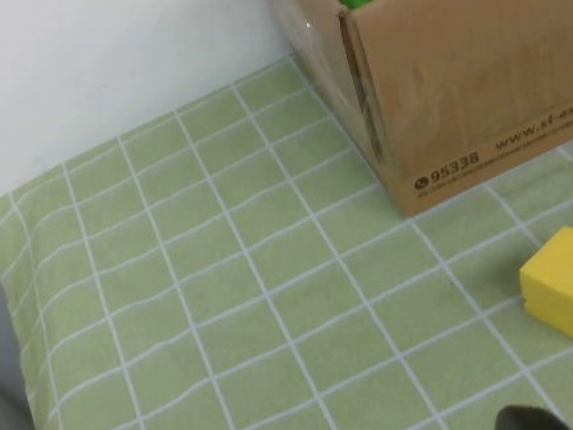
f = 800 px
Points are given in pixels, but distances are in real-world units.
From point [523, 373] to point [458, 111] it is 14.2 cm.
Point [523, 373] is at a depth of 40.4 cm.
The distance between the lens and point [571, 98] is 46.8 cm.
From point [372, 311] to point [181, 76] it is 27.7 cm.
